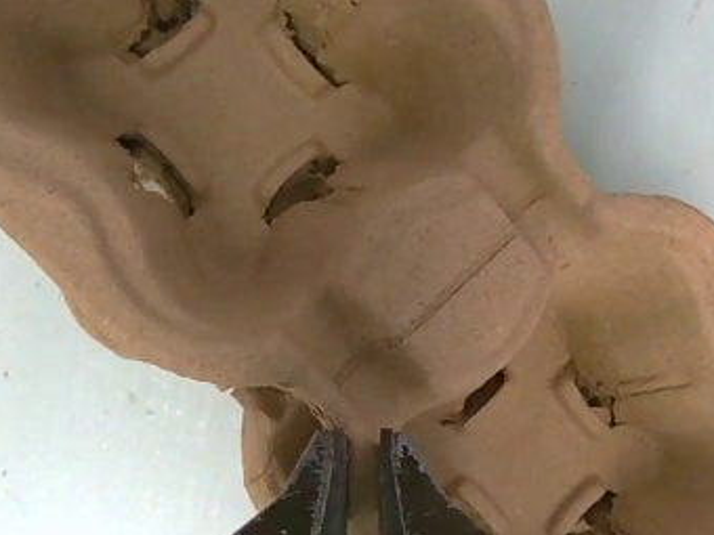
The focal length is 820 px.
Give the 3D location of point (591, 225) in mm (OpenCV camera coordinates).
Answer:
(45, -8, 159)

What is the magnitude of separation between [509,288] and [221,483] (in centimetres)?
14.2

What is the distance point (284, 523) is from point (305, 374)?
5.3cm

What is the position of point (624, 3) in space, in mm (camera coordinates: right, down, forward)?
(75, -74, 237)

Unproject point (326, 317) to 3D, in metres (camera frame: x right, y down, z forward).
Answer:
(-0.006, 0.009, 0.149)

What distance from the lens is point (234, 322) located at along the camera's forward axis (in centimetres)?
14.9

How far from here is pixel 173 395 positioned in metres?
0.254

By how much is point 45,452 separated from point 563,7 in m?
0.205

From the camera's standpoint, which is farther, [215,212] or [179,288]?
[215,212]

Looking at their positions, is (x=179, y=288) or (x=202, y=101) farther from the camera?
(x=202, y=101)

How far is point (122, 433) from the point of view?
0.839 ft

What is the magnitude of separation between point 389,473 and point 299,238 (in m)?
0.062

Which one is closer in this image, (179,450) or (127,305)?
(127,305)

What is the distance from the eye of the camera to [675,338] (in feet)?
0.568

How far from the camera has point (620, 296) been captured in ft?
0.576

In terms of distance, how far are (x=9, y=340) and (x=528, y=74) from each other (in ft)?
0.585

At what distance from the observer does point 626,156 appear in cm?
24.3

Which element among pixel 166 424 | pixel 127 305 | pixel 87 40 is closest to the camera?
pixel 127 305

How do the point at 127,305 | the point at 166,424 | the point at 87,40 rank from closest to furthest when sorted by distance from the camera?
the point at 127,305, the point at 87,40, the point at 166,424

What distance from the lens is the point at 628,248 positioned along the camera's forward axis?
6.51 inches

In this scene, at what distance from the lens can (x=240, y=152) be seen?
174 millimetres

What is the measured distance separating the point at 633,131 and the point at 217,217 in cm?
13.3

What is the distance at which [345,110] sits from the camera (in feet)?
0.582
